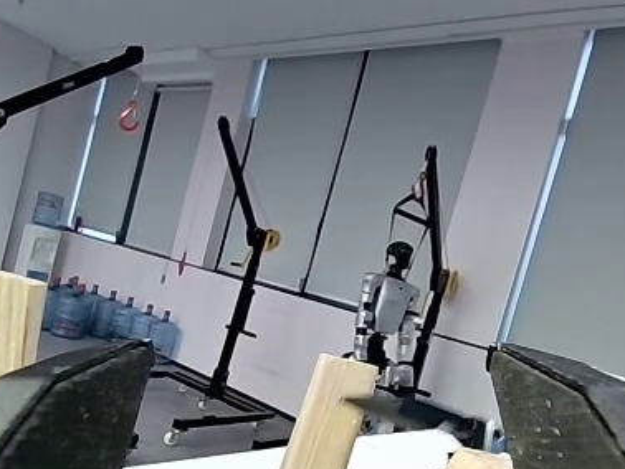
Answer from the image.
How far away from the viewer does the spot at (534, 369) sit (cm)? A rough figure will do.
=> That's 8 cm.
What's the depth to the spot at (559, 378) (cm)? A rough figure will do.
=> 7 cm, roughly.
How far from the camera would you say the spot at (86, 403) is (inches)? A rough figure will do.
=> About 3 in.
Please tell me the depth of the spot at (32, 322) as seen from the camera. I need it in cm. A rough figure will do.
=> I'd estimate 17 cm.
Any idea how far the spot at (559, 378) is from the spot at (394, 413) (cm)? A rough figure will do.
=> Straight line: 19 cm.
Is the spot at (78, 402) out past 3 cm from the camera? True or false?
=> true
